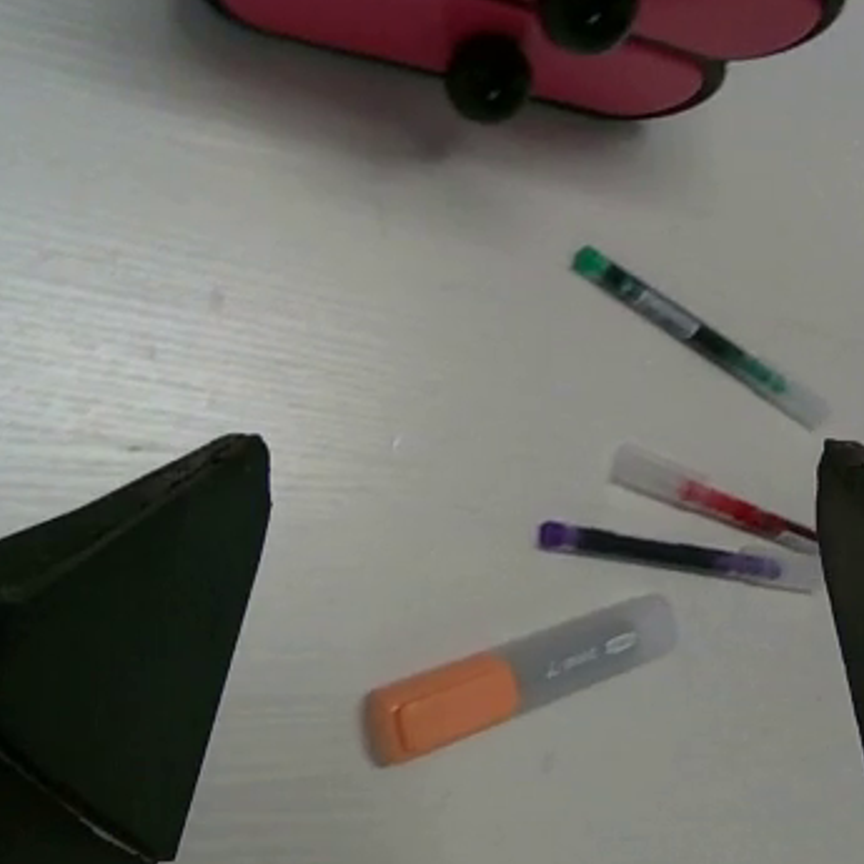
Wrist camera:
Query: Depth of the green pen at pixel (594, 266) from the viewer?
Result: The green pen sits about 383mm away.
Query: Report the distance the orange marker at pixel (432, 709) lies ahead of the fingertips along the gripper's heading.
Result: Something like 24mm.
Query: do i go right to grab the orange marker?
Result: No.
